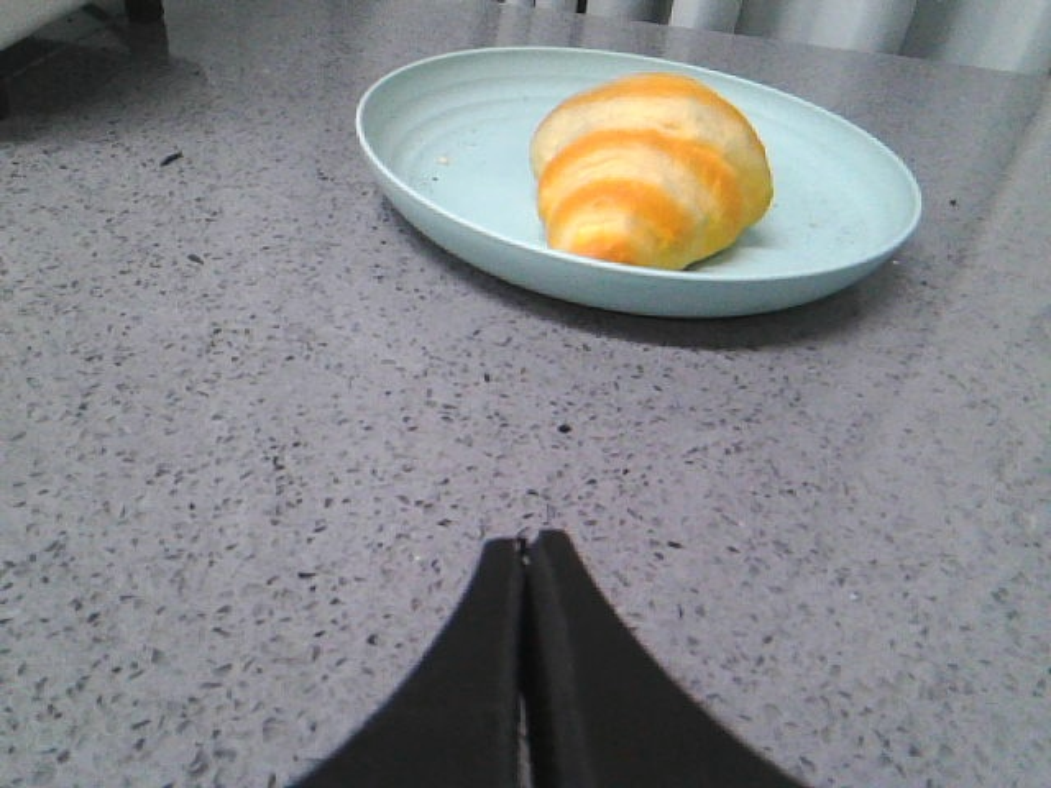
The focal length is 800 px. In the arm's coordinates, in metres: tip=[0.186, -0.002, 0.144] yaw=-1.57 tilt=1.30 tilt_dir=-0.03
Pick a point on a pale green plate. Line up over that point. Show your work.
Pale green plate: at (478, 179)
Where the gripper would land: (518, 742)
Offset right in the image ~ -0.015 m
Offset up in the image ~ 0.222 m
Image right, in the arm's axes = (cos(yaw), sin(yaw)) = (cos(-1.57), sin(-1.57)) = (0.001, -1.000)
Image up, in the arm's axes = (-sin(yaw), cos(yaw)) = (1.000, 0.001)
Move = offset right * image right + offset up * image up = -0.015 * (0.001, -1.000) + 0.222 * (1.000, 0.001) = (0.222, 0.015) m
Target = tip + move = (0.186, -0.002) + (0.222, 0.015) = (0.408, 0.013) m
Length of the move = sqrt(0.222**2 + 0.015**2) = 0.223 m
Already lined up (within 0.02 m)? 0.223 >= 0.02, so no
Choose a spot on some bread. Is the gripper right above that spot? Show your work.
Bread: at (652, 169)
Where the gripper would land: (518, 742)
Offset right in the image ~ 0.039 m
Offset up in the image ~ 0.161 m
Image right, in the arm's axes = (cos(yaw), sin(yaw)) = (cos(-1.57), sin(-1.57)) = (0.001, -1.000)
Image up, in the arm's axes = (-sin(yaw), cos(yaw)) = (1.000, 0.001)
Move = offset right * image right + offset up * image up = 0.039 * (0.001, -1.000) + 0.161 * (1.000, 0.001) = (0.161, -0.039) m
Target = tip + move = (0.186, -0.002) + (0.161, -0.039) = (0.347, -0.041) m
Length of the move = sqrt(0.161**2 + (-0.039)**2) = 0.166 m
Lined up (within 0.02 m)? 0.166 >= 0.02, so no
